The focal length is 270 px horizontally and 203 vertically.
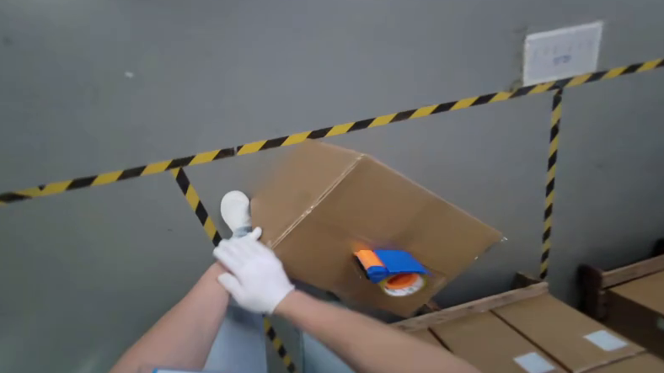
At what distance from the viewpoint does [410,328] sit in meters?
1.311

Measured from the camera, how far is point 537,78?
108.5 cm

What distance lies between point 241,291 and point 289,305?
0.086 meters

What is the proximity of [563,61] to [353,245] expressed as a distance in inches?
47.71

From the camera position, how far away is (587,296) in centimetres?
199.3

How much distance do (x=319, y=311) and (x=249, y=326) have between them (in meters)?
0.220

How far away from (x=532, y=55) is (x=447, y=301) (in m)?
1.645

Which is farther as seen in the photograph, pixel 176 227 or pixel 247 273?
pixel 176 227

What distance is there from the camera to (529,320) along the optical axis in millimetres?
1480

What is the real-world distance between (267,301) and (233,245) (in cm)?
14.4

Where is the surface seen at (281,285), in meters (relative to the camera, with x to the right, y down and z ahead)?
(-0.094, 0.234, 0.470)

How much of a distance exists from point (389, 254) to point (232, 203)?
55.0 centimetres

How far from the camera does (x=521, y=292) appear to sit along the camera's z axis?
5.018 ft

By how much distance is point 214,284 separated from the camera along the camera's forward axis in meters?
0.418

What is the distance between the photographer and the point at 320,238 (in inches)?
20.65

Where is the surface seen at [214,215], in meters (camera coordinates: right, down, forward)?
(-0.418, 0.138, 0.884)

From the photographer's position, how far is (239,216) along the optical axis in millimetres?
869

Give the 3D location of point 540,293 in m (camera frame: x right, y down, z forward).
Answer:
(1.041, 0.724, 1.553)

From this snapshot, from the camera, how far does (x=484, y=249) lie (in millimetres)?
674
